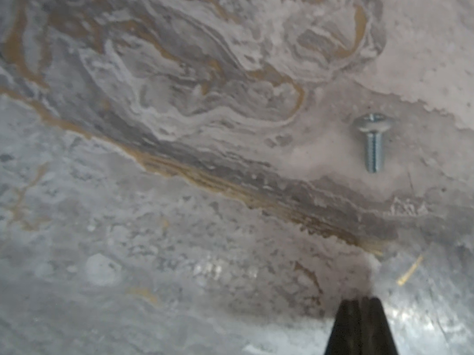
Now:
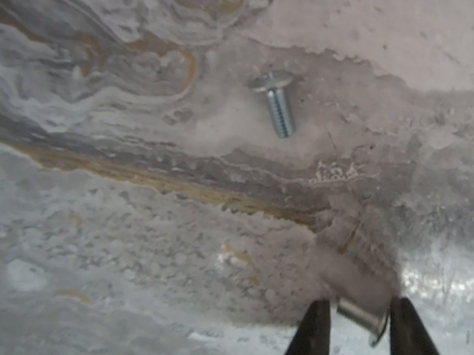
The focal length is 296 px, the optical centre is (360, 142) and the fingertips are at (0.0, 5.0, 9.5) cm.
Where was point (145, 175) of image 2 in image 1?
[237, 189]
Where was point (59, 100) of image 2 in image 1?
[176, 112]
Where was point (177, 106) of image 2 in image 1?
[279, 131]
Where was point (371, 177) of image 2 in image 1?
[439, 216]
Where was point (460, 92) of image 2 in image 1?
out of view
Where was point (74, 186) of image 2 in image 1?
[170, 191]
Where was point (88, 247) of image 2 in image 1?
[169, 250]
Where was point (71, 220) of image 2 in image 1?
[159, 223]
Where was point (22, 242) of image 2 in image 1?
[108, 238]
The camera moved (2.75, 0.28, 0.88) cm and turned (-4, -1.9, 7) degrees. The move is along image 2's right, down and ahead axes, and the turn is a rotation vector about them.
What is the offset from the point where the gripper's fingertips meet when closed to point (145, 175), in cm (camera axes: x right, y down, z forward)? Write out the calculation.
Match in image 1: (237, 189)
Lens distortion: small
Without the rotation = (237, 189) rotated by (4, 1.9, -7) degrees = (255, 181)
Disparity in x = 255 - 145 = 110 px
Pixels from centre = 255 - 360 = -105 px
Depth = (focal length · move right - pixels from centre · move ahead) / disparity = (296 · 2.75 - (-105) · 0.88) / 110 = (814 - (-92.4)) / 110 = 906.4 / 110 = 8.2 cm
Right of the camera = (x - centre x) · depth / focal length = (145 - 360) · 8.2 / 296 = -6.0 cm
Down from the camera = (y - centre y) · depth / focal length = (175 - 142) · 8.2 / 296 = 0.9 cm
Offset = (right, down, depth) - fingertips = (-6.0, 0.9, 8.2) - (0.0, 5.0, 9.5) = (-6.0, -4.1, -1.3) cm
Between the fingers? no
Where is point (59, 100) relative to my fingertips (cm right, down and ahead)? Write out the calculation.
Match in image 1: (176, 112)
Lens distortion: small
Without the rotation = (176, 112) rotated by (4, 1.9, -7) degrees = (185, 114)
Disparity in x = 185 - 59 = 126 px
Pixels from centre = 185 - 360 = -175 px
Depth = (focal length · move right - pixels from centre · move ahead) / disparity = (296 · 2.75 - (-175) · 0.88) / 126 = (814 - (-154)) / 126 = 968 / 126 = 7.7 cm
Right of the camera = (x - centre x) · depth / focal length = (59 - 360) · 7.7 / 296 = -7.8 cm
Down from the camera = (y - centre y) · depth / focal length = (100 - 142) · 7.7 / 296 = -1.1 cm
Offset = (right, down, depth) - fingertips = (-7.8, -1.1, 7.7) - (0.0, 5.0, 9.5) = (-7.8, -6.1, -1.8) cm
Between the fingers? no
